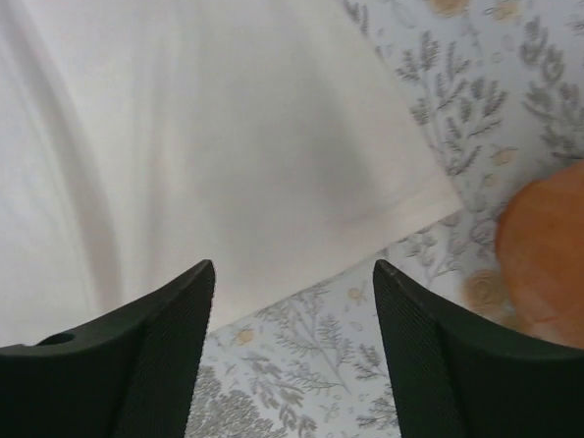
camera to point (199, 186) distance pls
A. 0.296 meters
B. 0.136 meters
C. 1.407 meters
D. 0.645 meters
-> A.
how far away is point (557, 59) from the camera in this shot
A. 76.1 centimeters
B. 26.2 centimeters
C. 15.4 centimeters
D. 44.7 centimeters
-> B.
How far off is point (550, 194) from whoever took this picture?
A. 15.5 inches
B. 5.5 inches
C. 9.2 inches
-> C.
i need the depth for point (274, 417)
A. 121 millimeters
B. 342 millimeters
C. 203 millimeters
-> B.
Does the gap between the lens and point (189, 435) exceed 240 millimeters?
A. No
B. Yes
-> B.
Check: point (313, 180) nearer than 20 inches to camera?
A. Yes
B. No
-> A.
